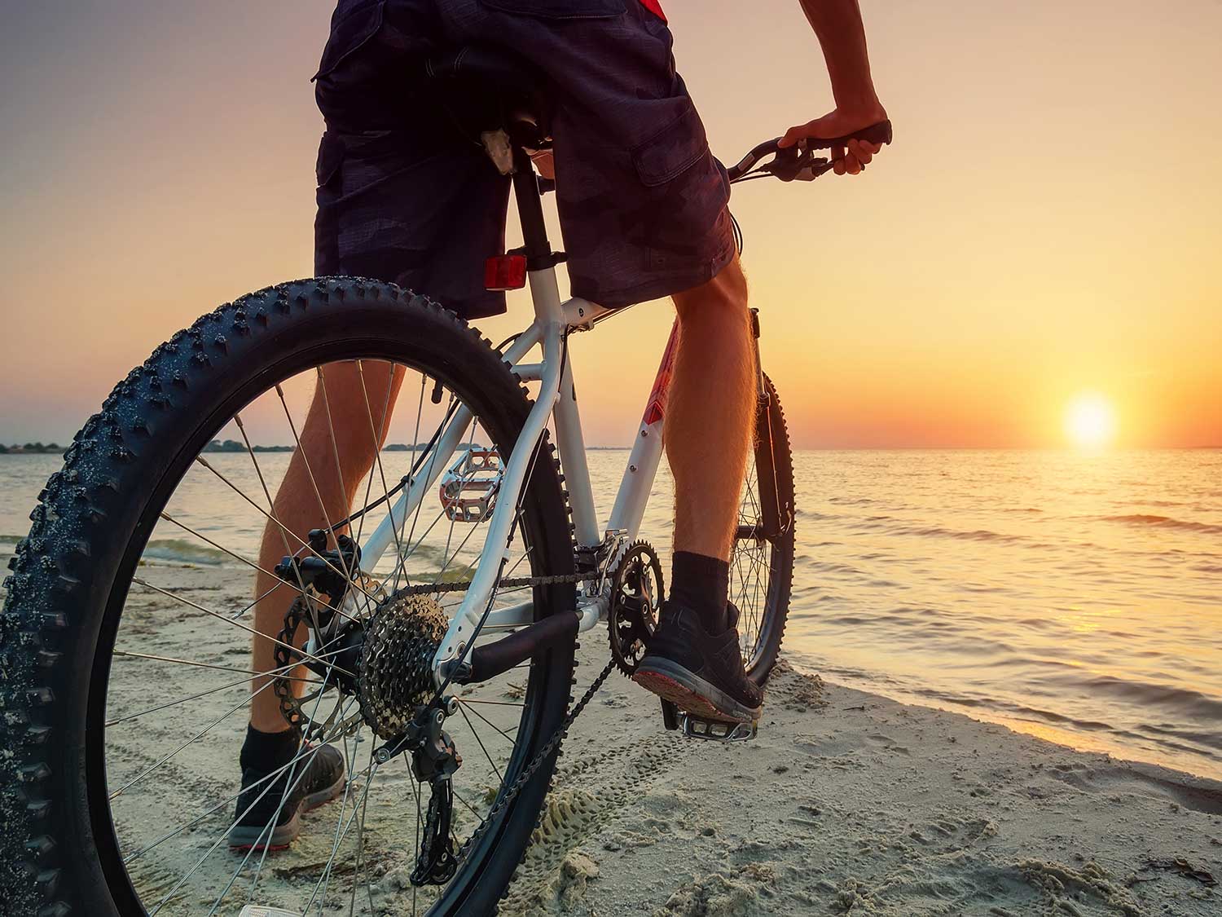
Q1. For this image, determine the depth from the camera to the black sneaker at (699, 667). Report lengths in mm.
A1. approximately 1328 millimetres

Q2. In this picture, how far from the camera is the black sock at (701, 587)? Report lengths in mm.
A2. approximately 1348 millimetres

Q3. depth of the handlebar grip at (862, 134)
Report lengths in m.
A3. approximately 1.511 metres

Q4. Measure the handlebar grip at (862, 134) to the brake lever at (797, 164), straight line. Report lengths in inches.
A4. approximately 4.5 inches

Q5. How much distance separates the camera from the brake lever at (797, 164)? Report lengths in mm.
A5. approximately 1588 millimetres

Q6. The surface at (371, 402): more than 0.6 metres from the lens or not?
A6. yes

